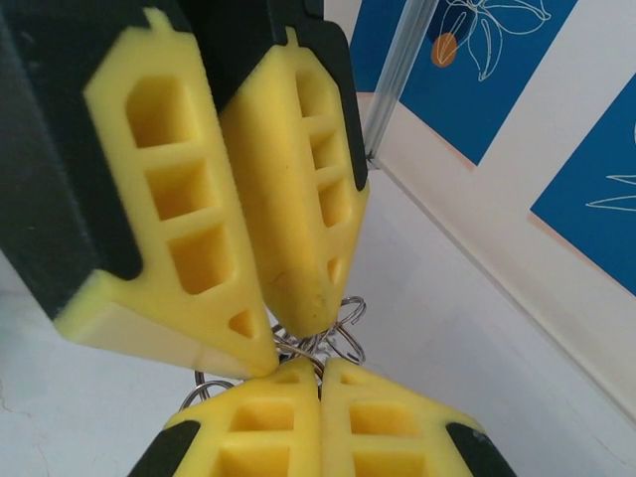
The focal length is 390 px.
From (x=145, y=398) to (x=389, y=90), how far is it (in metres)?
0.741

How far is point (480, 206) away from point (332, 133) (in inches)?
27.43

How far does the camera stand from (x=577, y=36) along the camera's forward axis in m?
0.538

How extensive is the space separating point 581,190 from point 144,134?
2.148 feet

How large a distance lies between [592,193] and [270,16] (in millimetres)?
627

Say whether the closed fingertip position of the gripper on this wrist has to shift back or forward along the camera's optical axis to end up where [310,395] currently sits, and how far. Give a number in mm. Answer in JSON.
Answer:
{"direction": "back", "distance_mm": 21}

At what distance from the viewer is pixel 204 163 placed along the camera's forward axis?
2.51 inches

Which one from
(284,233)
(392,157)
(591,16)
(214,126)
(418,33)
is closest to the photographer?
(214,126)

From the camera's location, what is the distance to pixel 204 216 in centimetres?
6.3

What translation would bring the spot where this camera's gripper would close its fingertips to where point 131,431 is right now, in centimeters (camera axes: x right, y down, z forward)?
(-18.0, 15.4, 28.1)

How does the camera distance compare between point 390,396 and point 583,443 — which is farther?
point 583,443

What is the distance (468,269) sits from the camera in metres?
0.688

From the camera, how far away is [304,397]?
0.235 ft

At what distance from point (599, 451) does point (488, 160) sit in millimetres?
457

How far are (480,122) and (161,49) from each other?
729 mm

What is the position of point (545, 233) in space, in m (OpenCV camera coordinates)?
(0.368, -0.009, 0.623)

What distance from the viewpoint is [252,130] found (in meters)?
0.087

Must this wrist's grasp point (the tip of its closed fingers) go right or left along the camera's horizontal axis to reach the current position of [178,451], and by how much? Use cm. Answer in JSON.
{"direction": "left", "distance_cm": 2.1}

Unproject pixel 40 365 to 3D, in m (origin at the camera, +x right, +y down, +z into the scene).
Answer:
(-0.284, 0.131, 0.399)

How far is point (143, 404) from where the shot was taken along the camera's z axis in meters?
0.396

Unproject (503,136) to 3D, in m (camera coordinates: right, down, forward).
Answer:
(0.318, -0.173, 0.658)

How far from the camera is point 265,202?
9.1 centimetres

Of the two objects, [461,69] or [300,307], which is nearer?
[300,307]

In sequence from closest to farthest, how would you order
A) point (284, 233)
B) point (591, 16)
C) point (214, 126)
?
point (214, 126), point (284, 233), point (591, 16)

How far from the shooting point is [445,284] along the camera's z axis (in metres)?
0.644

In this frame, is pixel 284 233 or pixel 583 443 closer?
pixel 284 233

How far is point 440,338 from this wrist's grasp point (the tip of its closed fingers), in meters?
0.510
